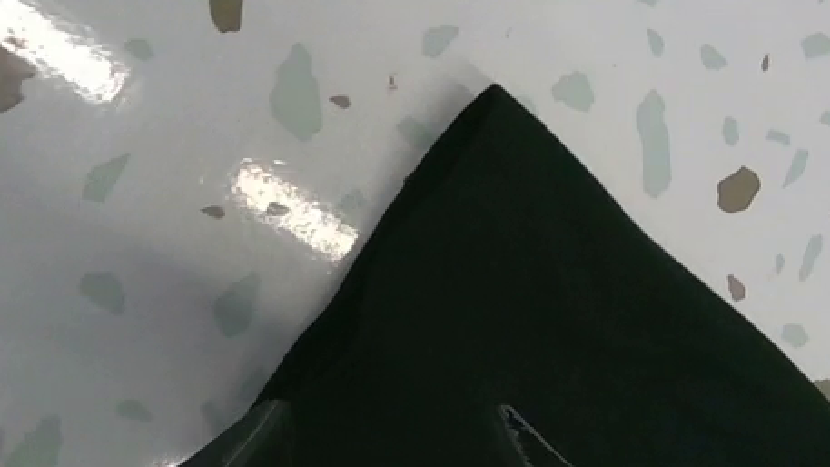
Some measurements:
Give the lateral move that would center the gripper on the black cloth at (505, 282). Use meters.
Right by 0.031 meters
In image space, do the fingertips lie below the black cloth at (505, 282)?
Yes
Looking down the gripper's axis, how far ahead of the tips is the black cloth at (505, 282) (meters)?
About 0.059 meters
